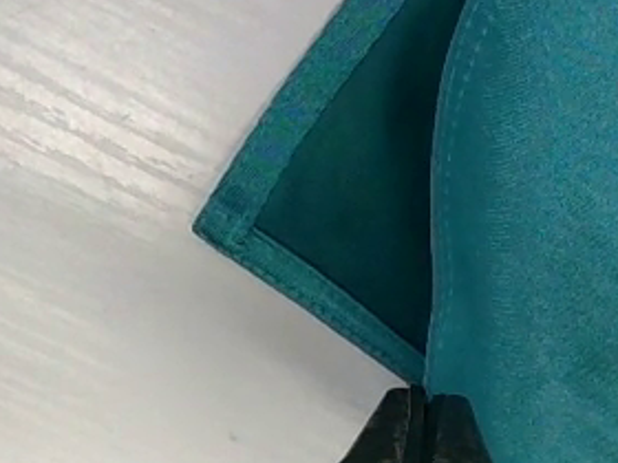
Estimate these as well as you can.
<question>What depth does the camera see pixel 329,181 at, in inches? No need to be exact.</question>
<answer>7 inches</answer>
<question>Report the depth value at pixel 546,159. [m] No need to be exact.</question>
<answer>0.18 metres</answer>
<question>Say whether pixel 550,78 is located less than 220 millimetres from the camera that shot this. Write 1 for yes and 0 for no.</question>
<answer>1</answer>
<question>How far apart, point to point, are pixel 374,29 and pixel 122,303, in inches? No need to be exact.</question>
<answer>3 inches</answer>
